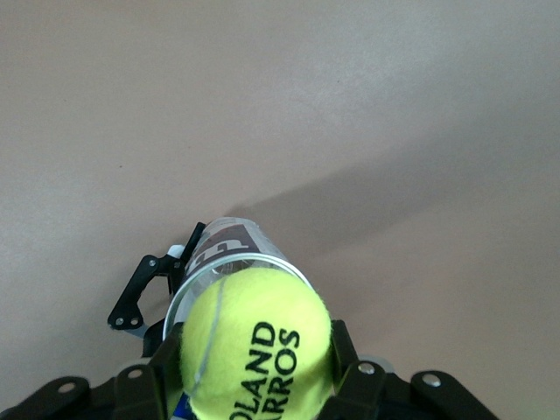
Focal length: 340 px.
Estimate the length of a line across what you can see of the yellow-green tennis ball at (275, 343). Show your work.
Physical span ≈ 5.9 cm
Endpoints: (182, 343), (329, 343)
Span in the image = 329 − 182 = 147 px
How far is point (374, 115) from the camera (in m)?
0.361
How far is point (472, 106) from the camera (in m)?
0.373
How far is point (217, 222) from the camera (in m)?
0.315
